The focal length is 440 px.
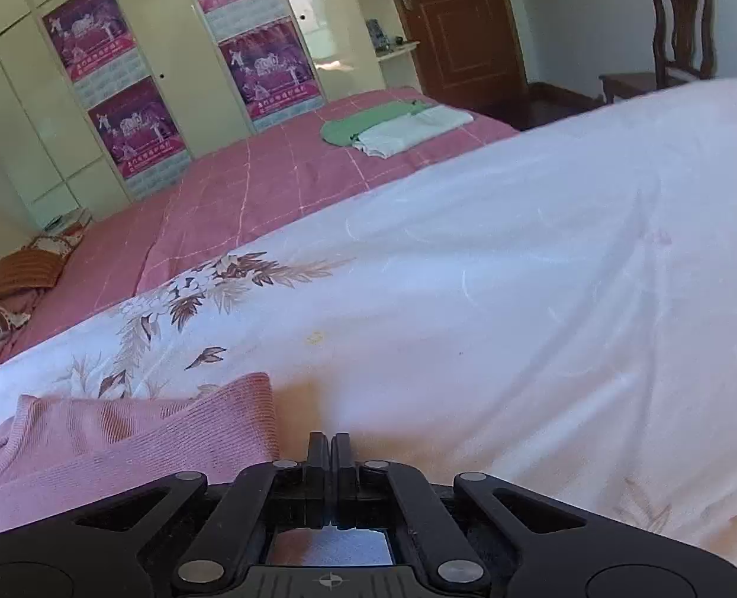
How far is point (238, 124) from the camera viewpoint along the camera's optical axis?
6.677 feet

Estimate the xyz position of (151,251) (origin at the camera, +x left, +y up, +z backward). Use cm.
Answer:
(56.5, 13.4, -106.1)

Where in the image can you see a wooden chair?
[681, 29]

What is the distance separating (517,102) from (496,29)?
527 mm

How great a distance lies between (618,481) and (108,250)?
5.100 ft

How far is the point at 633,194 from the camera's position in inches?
8.85

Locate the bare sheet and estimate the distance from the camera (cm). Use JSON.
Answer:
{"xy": [509, 284], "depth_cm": 20.1}

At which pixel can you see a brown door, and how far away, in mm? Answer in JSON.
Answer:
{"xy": [450, 6], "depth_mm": 2326}

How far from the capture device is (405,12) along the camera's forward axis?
2285 millimetres

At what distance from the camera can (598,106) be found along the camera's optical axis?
2209 millimetres

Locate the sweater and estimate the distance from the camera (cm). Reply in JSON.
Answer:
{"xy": [124, 438], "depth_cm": 19.0}

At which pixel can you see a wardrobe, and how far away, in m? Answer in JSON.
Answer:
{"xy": [65, 47], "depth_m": 1.515}

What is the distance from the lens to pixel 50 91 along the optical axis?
5.258 ft

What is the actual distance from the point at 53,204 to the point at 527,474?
2529mm

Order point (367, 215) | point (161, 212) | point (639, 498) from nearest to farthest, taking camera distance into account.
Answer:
point (639, 498) → point (367, 215) → point (161, 212)

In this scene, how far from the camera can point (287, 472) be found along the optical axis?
0.09 metres

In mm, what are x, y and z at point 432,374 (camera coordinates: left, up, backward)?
(-26, -30, -175)

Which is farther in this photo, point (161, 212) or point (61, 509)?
point (161, 212)

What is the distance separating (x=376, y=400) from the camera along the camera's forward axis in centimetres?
17.4

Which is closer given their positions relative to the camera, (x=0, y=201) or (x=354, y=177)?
(x=354, y=177)

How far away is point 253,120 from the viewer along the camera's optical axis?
2046 millimetres

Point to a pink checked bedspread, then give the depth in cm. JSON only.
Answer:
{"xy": [272, 177], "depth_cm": 115.1}

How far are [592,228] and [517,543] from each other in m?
0.20
